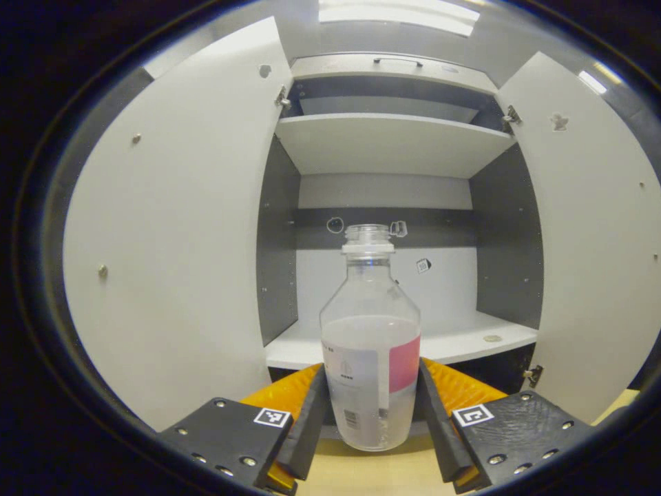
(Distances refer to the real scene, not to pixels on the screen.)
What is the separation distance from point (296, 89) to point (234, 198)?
16.13 inches

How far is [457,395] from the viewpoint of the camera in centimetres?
7.9

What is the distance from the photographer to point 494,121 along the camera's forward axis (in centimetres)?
35.1

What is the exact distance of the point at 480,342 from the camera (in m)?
0.312

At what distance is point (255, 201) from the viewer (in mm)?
314

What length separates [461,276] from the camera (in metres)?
0.563

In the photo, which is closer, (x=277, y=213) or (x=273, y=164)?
(x=273, y=164)

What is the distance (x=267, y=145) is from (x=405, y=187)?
430mm

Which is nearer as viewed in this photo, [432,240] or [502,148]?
[502,148]

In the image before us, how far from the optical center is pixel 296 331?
1.596 ft

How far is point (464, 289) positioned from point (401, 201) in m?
0.357

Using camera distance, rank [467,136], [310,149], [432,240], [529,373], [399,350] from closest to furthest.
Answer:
[399,350] → [529,373] → [467,136] → [310,149] → [432,240]

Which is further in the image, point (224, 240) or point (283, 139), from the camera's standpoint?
point (283, 139)

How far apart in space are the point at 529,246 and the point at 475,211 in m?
0.272

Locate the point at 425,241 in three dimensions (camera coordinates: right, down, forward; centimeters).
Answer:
(27.1, -2.2, 58.6)

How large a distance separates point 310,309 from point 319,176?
1.457 feet

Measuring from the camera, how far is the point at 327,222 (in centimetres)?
62.0

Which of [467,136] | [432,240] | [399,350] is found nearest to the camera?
[399,350]

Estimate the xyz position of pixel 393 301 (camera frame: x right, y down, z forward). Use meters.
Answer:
(0.035, 0.035, 0.118)

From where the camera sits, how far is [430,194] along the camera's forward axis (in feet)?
1.946

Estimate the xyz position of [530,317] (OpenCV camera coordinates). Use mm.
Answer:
(406, 168, 291)

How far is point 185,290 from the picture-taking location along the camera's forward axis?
16.5 centimetres

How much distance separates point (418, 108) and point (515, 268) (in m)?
0.543
